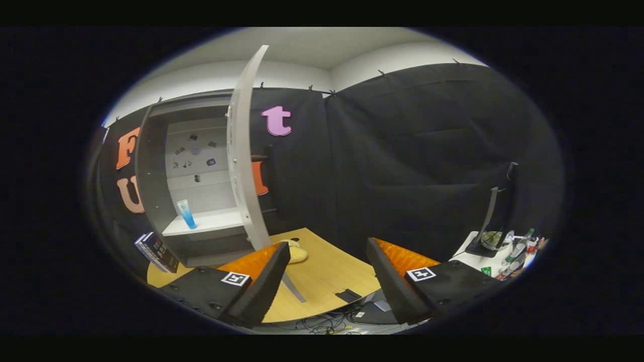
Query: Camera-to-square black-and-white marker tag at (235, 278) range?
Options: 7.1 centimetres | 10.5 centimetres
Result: 7.1 centimetres
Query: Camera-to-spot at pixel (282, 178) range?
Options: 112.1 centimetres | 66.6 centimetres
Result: 112.1 centimetres
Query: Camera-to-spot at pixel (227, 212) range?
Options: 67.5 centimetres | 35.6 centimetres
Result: 67.5 centimetres
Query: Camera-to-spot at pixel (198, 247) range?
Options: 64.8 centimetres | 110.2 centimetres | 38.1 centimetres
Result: 64.8 centimetres
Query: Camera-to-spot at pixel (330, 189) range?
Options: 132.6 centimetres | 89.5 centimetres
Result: 132.6 centimetres
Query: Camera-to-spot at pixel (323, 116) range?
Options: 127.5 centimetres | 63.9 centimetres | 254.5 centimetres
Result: 127.5 centimetres
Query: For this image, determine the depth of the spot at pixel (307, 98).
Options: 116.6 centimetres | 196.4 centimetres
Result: 116.6 centimetres
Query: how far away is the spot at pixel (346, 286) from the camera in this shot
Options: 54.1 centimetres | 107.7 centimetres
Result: 54.1 centimetres
